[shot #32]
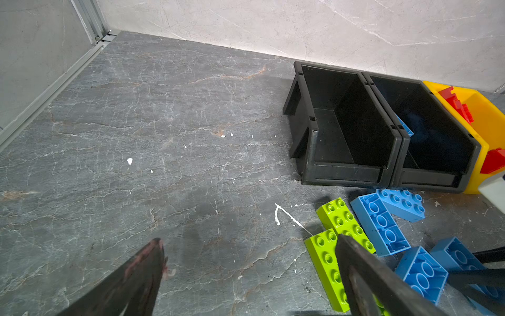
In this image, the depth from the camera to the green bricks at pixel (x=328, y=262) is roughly 18.1 centimeters.
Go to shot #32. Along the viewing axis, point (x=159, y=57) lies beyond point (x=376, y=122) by 12.8 centimeters.
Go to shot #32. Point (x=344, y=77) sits 30.3 centimeters from the camera.
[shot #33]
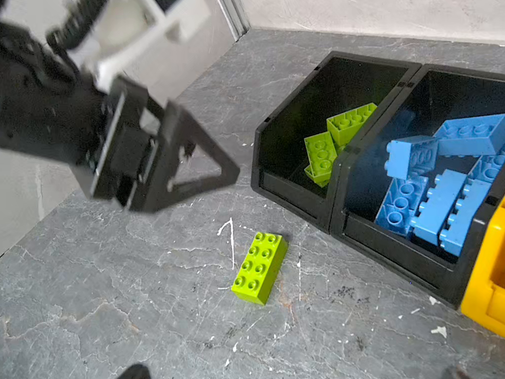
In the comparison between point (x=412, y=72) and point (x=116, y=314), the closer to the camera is point (x=412, y=72).
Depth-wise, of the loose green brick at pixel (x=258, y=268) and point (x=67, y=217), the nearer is the loose green brick at pixel (x=258, y=268).
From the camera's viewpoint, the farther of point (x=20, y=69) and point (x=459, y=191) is point (x=459, y=191).
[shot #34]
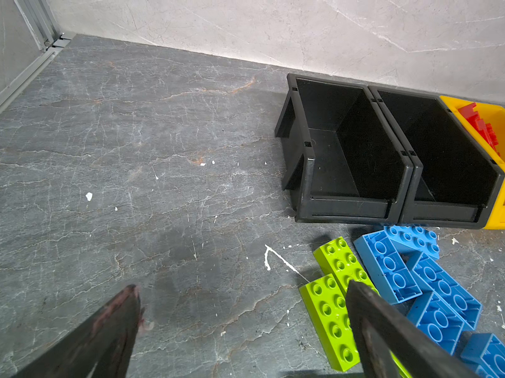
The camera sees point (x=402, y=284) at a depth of 22.6 centimeters.
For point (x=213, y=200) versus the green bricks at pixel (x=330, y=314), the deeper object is point (x=213, y=200).
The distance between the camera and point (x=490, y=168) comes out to 25.6 centimeters.
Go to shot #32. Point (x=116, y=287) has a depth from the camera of 6.9 centimeters.
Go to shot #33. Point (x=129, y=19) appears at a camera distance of 21.4 centimeters.
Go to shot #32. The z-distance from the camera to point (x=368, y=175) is 23.5 centimeters.
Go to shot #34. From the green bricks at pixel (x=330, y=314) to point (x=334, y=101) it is 26.0 centimeters.
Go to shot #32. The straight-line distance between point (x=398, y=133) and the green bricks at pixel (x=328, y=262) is 17.5 centimeters.
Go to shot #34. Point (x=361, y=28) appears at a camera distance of 43.0 centimeters.
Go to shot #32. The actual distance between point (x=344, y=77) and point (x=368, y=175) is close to 16.1 centimeters.
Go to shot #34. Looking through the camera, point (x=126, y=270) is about 20.0 centimeters away.
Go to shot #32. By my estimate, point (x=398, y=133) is 22.6 centimeters from the camera.
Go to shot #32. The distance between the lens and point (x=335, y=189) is 25.8 centimeters.
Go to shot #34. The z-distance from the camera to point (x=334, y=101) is 31.4 centimeters.
